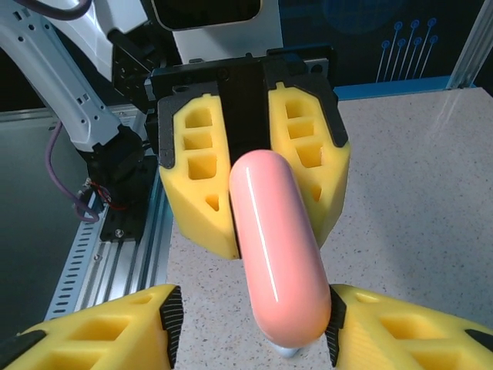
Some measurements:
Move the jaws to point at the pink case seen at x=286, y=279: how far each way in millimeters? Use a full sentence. The lateral and vertical move bringing the gripper in line with the pink case is 8 millimeters to the right and 20 millimeters up.
